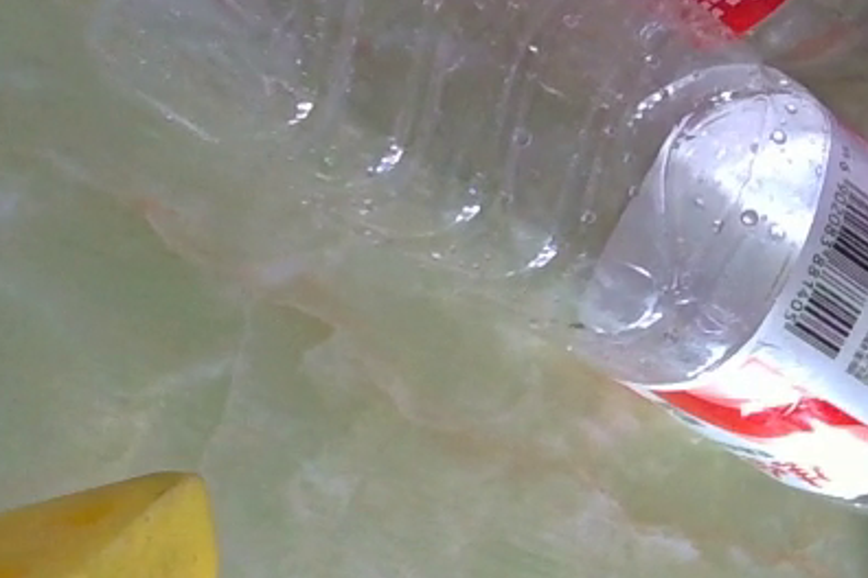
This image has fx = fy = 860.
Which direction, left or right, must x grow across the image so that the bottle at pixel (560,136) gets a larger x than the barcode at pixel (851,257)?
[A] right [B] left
[B]
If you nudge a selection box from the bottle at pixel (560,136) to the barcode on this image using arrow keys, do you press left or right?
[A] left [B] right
[B]
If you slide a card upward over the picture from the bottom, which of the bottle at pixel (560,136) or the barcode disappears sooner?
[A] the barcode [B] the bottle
[A]
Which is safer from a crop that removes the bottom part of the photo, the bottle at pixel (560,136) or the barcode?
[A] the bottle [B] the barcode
[A]
